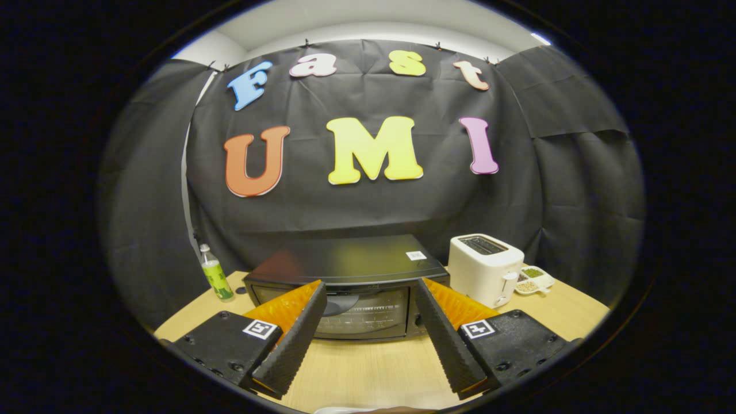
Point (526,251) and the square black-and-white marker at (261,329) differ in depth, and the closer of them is the square black-and-white marker at (261,329).
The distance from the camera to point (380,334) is 28.0 centimetres.
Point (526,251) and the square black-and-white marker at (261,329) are 111.9 centimetres apart.
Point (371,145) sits 66.6 centimetres from the camera.
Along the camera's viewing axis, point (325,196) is 64.3 centimetres out.
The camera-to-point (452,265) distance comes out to 45.3 centimetres.
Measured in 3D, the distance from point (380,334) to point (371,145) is 67.4 centimetres.
